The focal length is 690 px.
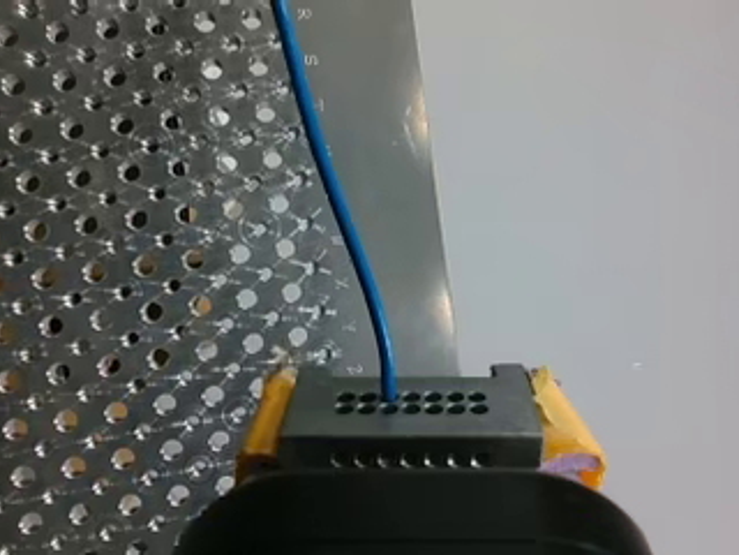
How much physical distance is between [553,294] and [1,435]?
0.859 feet

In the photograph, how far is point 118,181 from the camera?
0.30 meters

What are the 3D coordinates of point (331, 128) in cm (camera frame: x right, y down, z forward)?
(-1.7, -6.7, 31.5)

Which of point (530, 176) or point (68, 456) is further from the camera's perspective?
point (530, 176)

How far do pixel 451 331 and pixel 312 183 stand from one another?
9.3cm

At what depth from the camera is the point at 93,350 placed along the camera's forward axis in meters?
0.30

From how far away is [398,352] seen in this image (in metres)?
0.32

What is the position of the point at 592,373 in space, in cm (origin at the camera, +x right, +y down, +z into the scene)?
(11.8, 5.1, 36.2)

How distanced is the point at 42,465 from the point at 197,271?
0.10 meters

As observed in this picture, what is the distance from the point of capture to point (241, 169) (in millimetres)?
308

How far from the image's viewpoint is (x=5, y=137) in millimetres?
295

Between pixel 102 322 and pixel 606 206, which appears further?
pixel 606 206

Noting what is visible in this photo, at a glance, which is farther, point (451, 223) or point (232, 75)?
point (451, 223)

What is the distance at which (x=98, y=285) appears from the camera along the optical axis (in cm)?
29.9

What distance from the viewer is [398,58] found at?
0.32 m

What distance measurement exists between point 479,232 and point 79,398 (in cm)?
20.3

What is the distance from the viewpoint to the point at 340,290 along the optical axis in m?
0.31
